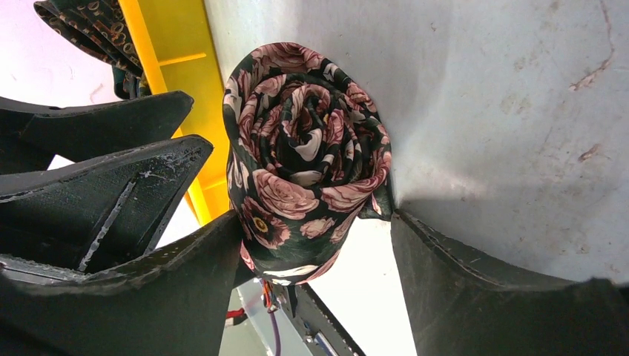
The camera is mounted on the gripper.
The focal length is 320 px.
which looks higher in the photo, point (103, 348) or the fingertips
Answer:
The fingertips.
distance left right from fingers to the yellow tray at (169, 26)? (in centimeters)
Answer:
11.6 cm left.
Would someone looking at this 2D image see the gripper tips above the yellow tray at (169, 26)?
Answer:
No.
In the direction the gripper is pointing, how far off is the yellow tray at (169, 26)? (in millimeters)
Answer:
171 mm.
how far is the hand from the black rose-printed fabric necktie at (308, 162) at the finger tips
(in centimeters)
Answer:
3.9 cm.
